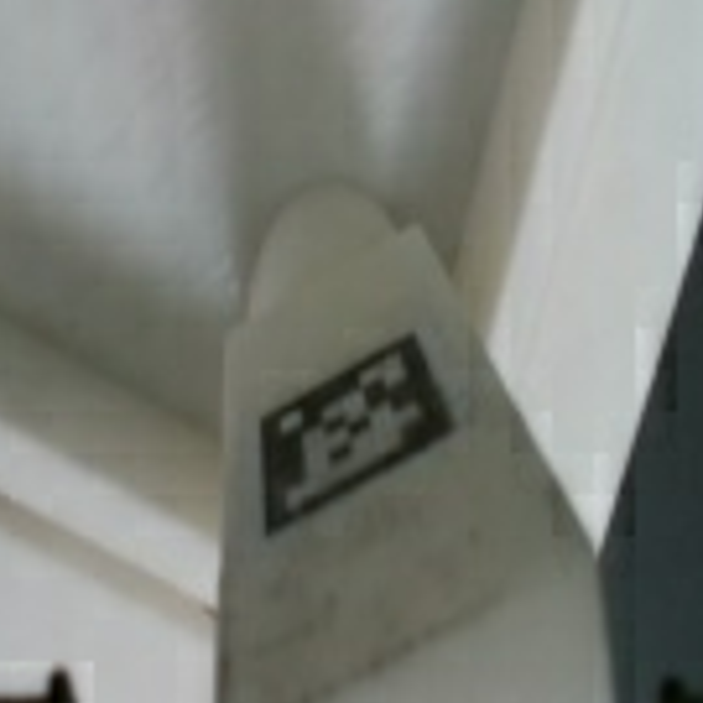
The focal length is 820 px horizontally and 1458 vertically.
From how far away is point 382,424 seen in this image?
8.7 cm

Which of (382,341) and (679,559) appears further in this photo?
(679,559)

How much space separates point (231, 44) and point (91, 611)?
59 millimetres

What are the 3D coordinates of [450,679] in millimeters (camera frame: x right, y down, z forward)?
(8, 14, 64)

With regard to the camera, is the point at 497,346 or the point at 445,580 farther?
the point at 497,346

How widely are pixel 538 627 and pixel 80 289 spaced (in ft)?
0.344

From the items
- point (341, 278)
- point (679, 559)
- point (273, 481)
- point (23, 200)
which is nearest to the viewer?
point (273, 481)

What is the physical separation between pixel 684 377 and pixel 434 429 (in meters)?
0.103

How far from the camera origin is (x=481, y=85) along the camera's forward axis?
0.148 metres

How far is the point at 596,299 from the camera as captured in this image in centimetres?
13.0

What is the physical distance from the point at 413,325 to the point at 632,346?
4.8 centimetres

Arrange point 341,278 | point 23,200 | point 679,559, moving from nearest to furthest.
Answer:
point 341,278
point 23,200
point 679,559

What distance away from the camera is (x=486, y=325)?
0.131m

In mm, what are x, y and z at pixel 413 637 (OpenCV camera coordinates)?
(5, 12, 64)

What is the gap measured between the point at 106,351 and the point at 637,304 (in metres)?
0.091

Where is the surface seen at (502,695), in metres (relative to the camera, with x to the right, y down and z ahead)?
(0.012, 0.015, 0.065)

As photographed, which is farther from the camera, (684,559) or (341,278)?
(684,559)

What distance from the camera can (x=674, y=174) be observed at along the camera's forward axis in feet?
0.418

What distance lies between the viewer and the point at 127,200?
0.473ft

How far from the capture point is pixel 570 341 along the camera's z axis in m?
0.131

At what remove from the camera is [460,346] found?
9.3cm

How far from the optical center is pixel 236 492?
8.9 centimetres
